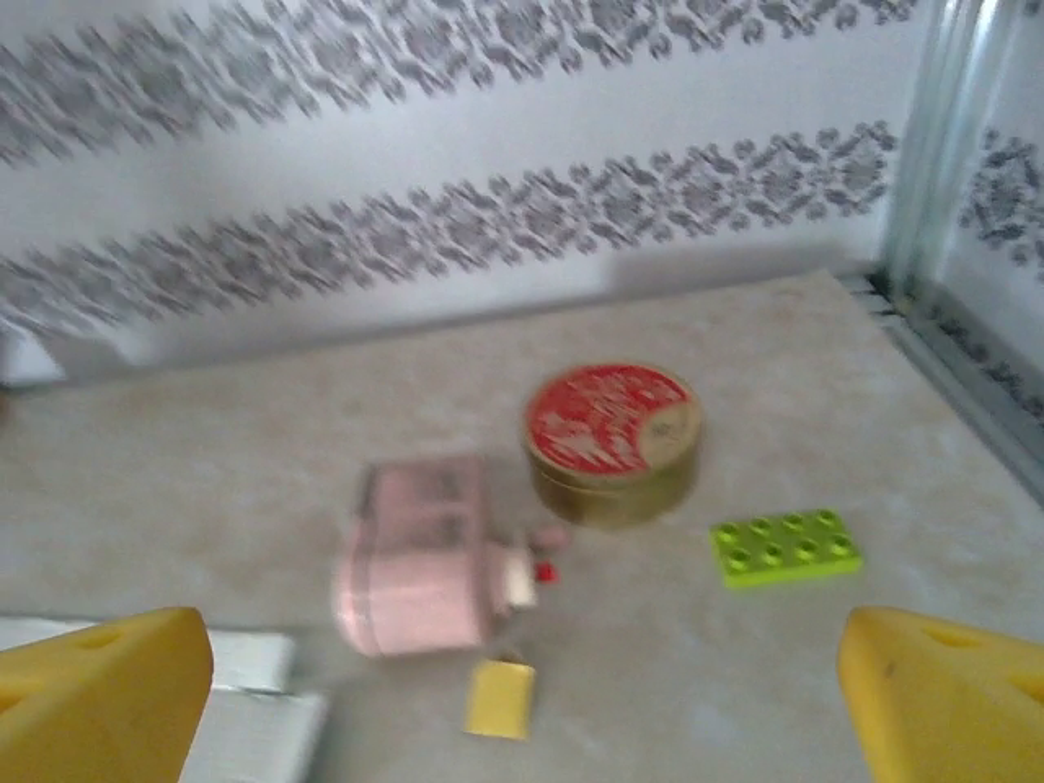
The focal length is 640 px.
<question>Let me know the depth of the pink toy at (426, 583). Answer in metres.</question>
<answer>about 0.268 metres</answer>
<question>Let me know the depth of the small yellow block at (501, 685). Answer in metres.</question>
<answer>about 0.273 metres</answer>
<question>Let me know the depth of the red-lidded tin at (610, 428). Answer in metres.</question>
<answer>about 0.343 metres</answer>
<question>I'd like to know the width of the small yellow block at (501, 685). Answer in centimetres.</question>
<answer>about 2.5 centimetres</answer>
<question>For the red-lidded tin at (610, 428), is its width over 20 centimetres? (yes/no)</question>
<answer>no</answer>
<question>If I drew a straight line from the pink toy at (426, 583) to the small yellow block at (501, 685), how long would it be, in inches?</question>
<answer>about 2.2 inches</answer>
